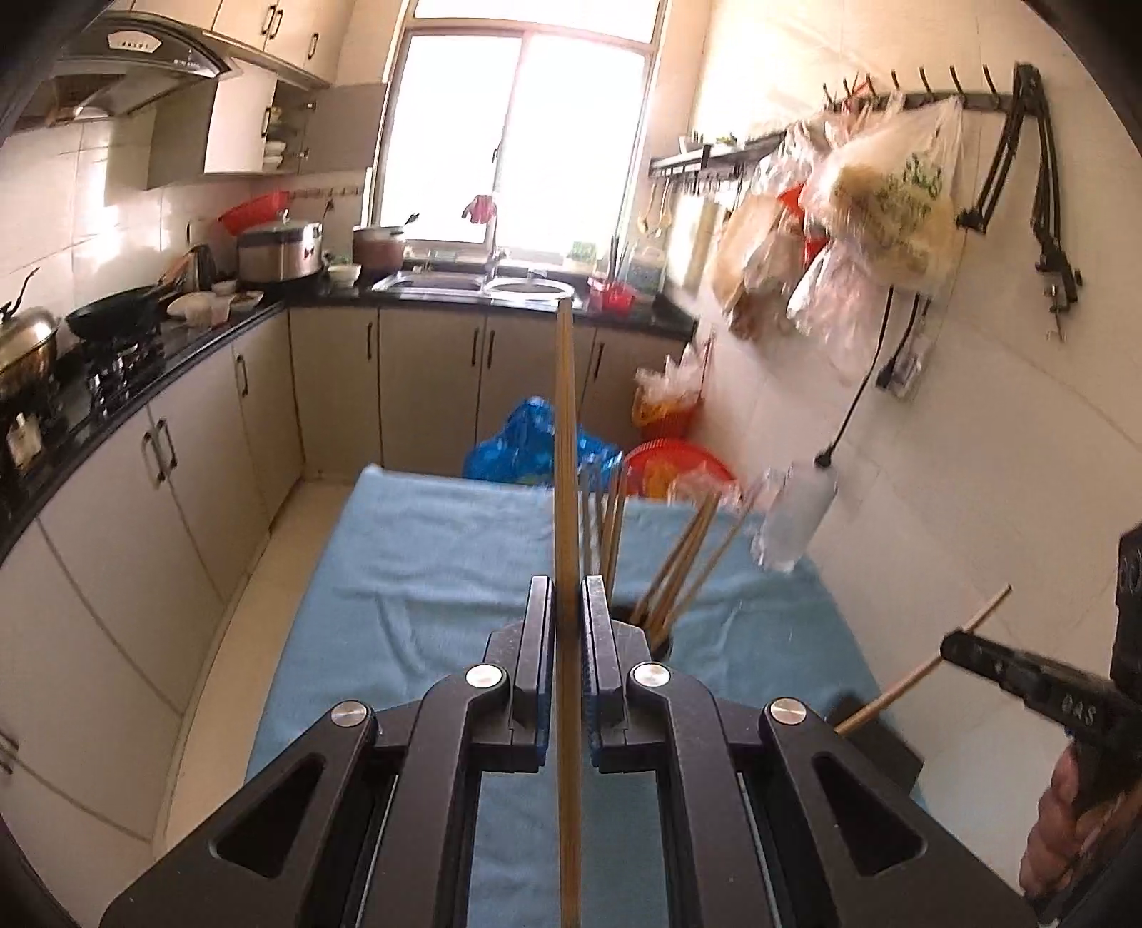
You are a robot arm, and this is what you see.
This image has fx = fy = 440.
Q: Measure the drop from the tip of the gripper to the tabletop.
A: about 11.2 in
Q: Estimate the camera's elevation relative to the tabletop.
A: about 15.1 in
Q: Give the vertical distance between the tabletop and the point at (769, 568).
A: about 0.0 in
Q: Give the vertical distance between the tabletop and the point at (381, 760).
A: about 12.0 in
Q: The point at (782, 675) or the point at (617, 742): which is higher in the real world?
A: the point at (617, 742)
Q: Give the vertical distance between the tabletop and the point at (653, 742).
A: about 12.4 in
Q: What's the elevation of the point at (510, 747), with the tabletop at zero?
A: about 12.1 in
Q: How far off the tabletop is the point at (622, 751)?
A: about 12.3 in
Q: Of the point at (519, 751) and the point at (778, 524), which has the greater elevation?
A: the point at (519, 751)
